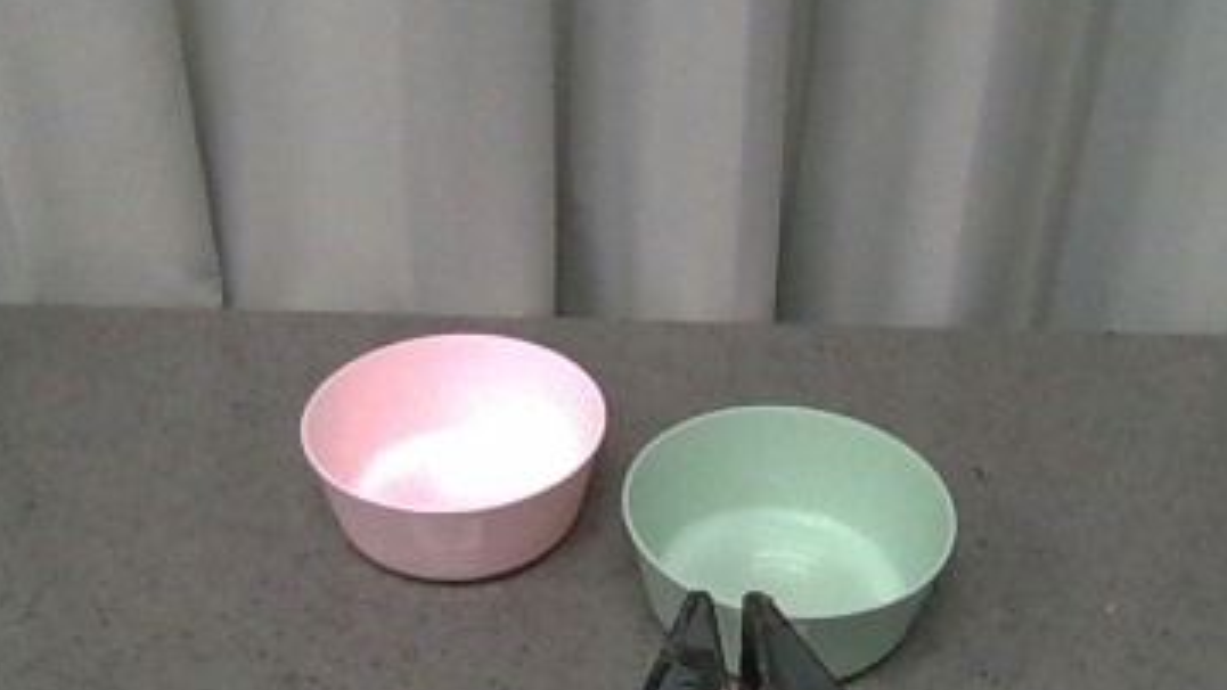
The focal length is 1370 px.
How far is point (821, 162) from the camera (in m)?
0.69
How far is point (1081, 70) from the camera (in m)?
0.67
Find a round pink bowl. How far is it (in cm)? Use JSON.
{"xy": [452, 445], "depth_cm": 59.2}
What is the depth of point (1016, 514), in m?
0.56
